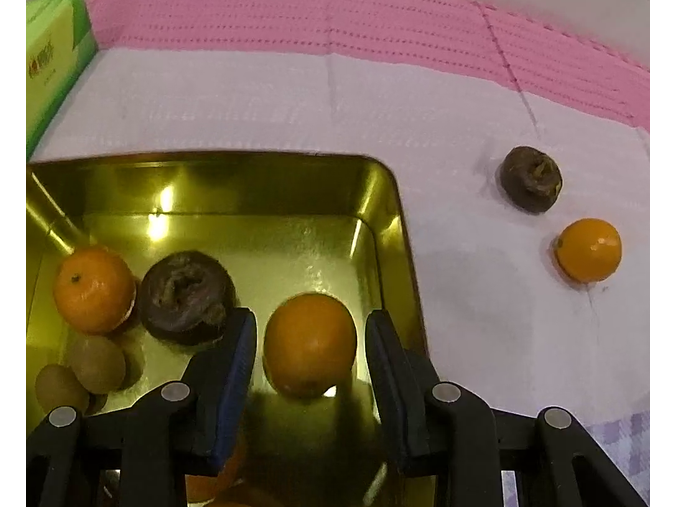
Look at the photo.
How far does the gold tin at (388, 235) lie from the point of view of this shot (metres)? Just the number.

0.174

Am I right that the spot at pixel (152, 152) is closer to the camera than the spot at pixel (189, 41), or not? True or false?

True

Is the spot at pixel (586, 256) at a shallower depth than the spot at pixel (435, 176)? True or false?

True

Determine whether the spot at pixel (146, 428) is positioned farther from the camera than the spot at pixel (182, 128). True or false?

False

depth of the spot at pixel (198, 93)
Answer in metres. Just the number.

0.248

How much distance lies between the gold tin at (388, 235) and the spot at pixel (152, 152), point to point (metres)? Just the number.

0.116

